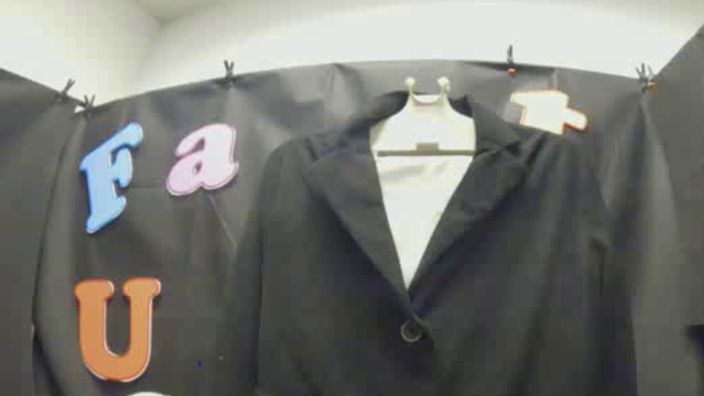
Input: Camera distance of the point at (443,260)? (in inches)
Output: 16 inches
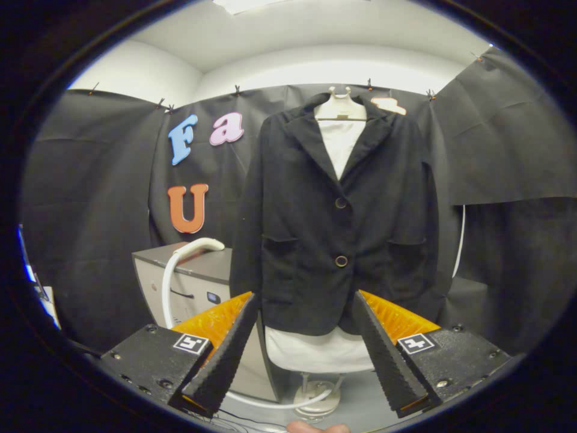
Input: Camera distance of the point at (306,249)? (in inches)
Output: 14 inches
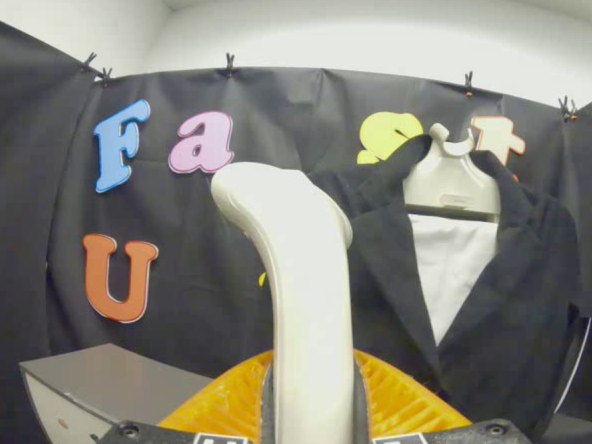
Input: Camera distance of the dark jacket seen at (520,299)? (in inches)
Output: 11 inches
